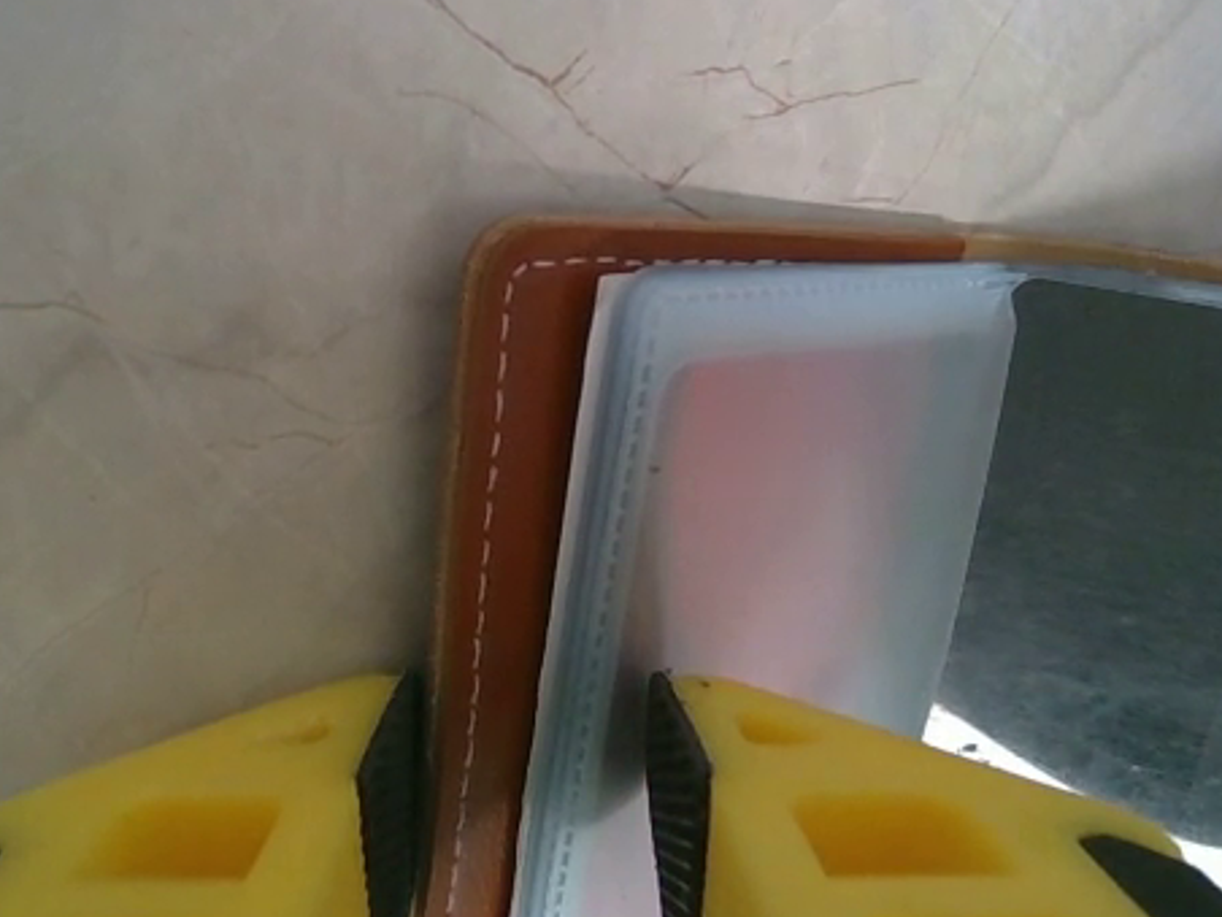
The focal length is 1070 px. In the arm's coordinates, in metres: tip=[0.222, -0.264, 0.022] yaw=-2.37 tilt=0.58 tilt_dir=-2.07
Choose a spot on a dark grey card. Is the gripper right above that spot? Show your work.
Dark grey card: pixel (1196, 507)
Spot straight below the gripper: (537, 730)
Error right in the picture ~ 0.068 m
Error up in the picture ~ 0.010 m
Picture right, in the arm's axes = (cos(yaw), sin(yaw)) = (cos(-2.37), sin(-2.37)) = (-0.717, -0.697)
Picture up, in the arm's axes = (-sin(yaw), cos(yaw)) = (0.697, -0.717)
Move = error right * picture right + error up * picture up = 0.068 * (-0.717, -0.697) + 0.010 * (0.697, -0.717) = (-0.042, -0.055) m
Goal = tip + move = (0.222, -0.264) + (-0.042, -0.055) = (0.180, -0.319) m
Length of the move = sqrt((-0.042)**2 + (-0.055)**2) = 0.069 m
Lined up (within 0.02 m)? 0.069 >= 0.02, so no
